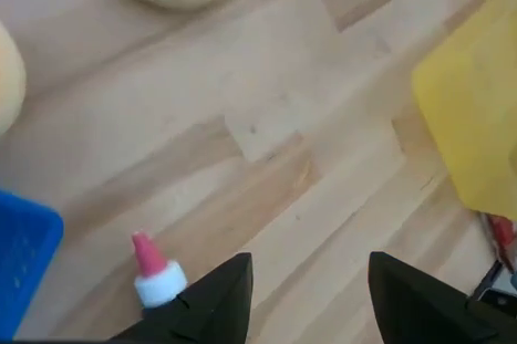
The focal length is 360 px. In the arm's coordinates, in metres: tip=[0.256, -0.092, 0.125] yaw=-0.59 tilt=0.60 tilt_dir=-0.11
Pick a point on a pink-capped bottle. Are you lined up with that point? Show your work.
Pink-capped bottle: pixel (151, 271)
Spot straight below the gripper: (182, 215)
Offset right in the image ≈ -0.025 m
Offset up in the image ≈ -0.028 m
Image right, in the arm's axes = (cos(yaw), sin(yaw)) = (cos(-0.59), sin(-0.59)) = (0.831, -0.556)
Image up, in the arm's axes = (-sin(yaw), cos(yaw)) = (0.556, 0.831)
Move = offset right × image right + offset up × image up = -0.025 × (0.831, -0.556) + (-0.028) × (0.556, 0.831) = (-0.036, -0.009) m
Target = tip + move = (0.256, -0.092) + (-0.036, -0.009) = (0.220, -0.101) m
Distance to move = √((-0.036)² + (-0.009)²) = 0.037 m
Lined up (within 0.02 m)? 0.037 ≥ 0.02, so no
